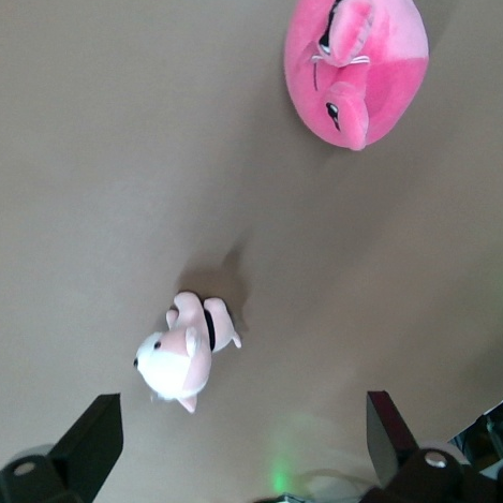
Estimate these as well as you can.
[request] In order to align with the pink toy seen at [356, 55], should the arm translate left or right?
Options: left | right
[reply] right
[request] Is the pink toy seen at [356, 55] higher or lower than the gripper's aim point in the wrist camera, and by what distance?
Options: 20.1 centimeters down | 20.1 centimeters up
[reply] 20.1 centimeters up
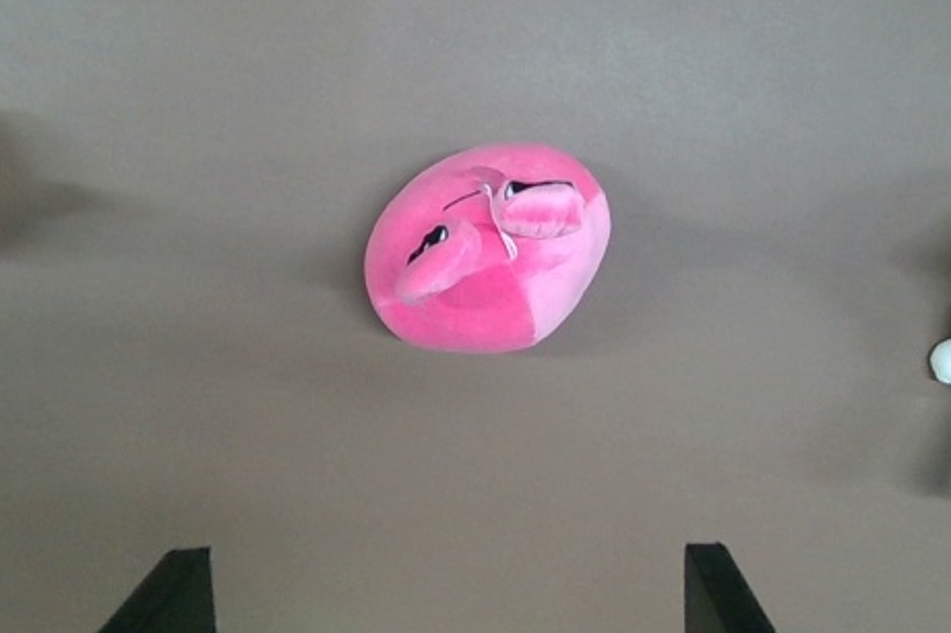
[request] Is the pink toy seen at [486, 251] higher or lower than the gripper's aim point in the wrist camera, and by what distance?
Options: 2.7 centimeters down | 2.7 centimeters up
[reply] 2.7 centimeters up
